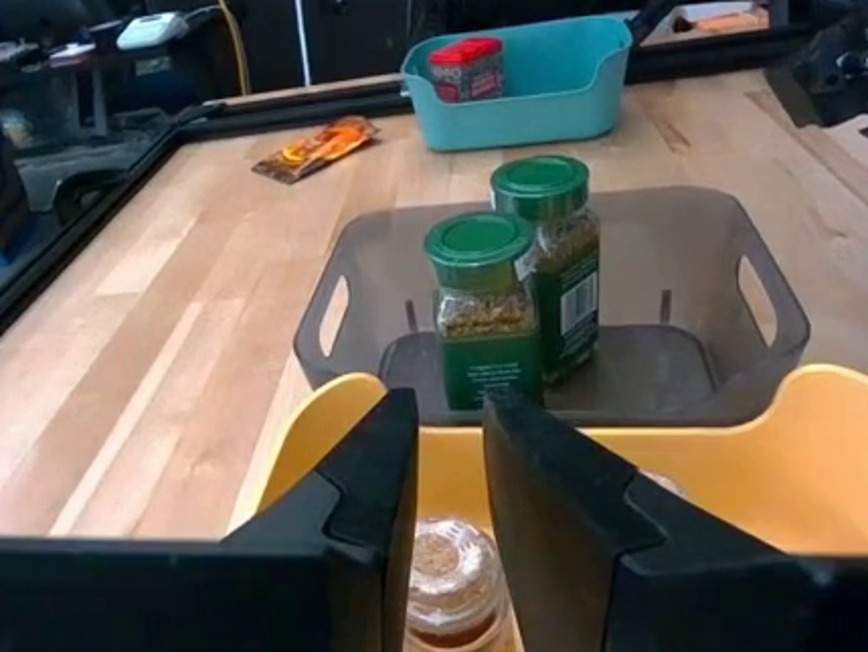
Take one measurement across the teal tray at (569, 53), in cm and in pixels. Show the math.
True span: about 19.0 cm
Edge pixels: (410, 97), (623, 73)
Apparent span = sqrt((623 - 410)^2 + (97 - 73)^2) = 214 px
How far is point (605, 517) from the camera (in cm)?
6.3
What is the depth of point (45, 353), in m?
0.47
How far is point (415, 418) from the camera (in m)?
0.09
